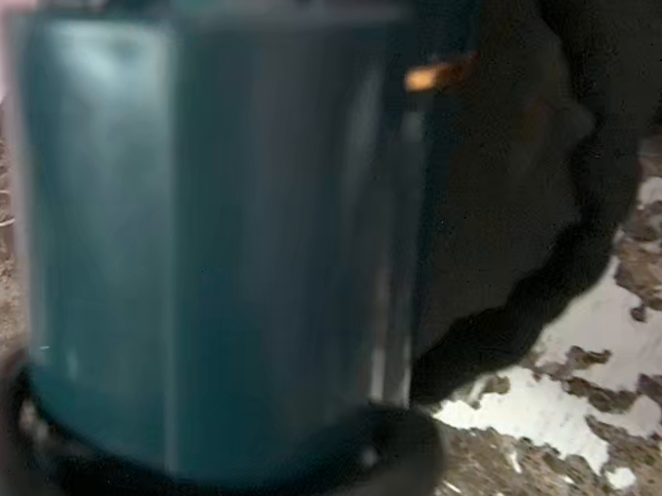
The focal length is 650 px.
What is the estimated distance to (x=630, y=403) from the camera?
0.989ft

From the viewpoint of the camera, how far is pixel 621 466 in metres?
0.295

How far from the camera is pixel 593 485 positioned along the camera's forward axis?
0.296 meters

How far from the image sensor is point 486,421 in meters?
0.317
